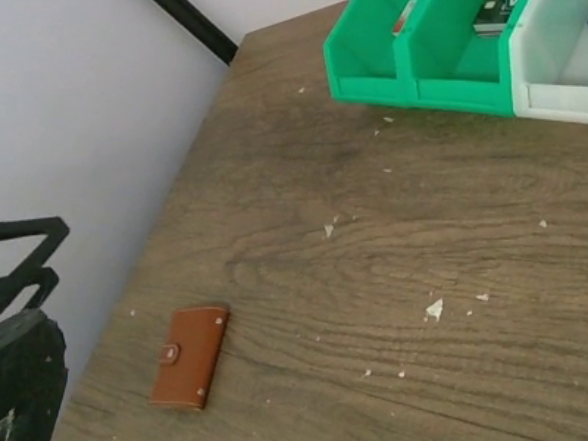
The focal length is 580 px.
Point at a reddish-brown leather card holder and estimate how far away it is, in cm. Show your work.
Pixel: (197, 328)
Endpoints: (174, 408), (202, 306)
Size in the image = sqrt((202 - 174)**2 + (408 - 306)**2) = 106 px
True size ~ 10.6 cm
Depth = focal length * true size / size in the image = 580 * 10.6 / 106 = 58.0 cm
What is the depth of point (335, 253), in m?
0.580
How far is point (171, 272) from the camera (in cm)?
74.3
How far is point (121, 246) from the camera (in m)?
0.872
